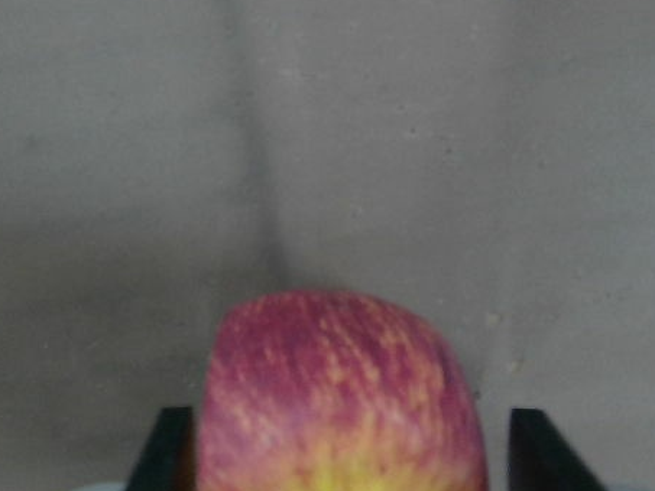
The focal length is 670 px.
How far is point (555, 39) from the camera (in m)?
0.148
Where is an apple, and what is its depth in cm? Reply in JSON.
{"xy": [343, 459], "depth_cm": 11.8}
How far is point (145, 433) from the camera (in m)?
0.165
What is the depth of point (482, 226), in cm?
15.6
